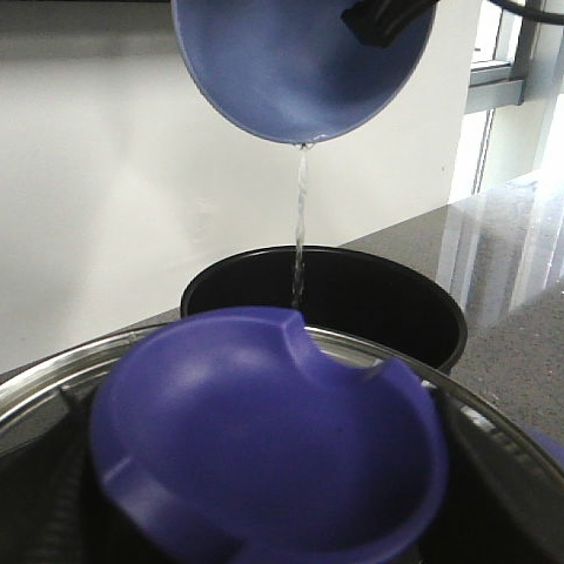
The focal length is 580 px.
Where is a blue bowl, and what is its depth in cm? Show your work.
Pixel: (279, 65)
Edge pixels: (189, 71), (411, 71)
Span in the image = 411 − 189 = 222 px
Physical span ≈ 13.1 cm
Depth = focal length × physical span / span in the image = 580 × 13.1 / 222 = 34.2 cm
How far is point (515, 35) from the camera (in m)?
1.532
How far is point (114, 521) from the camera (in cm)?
8.2
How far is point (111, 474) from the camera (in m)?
0.083
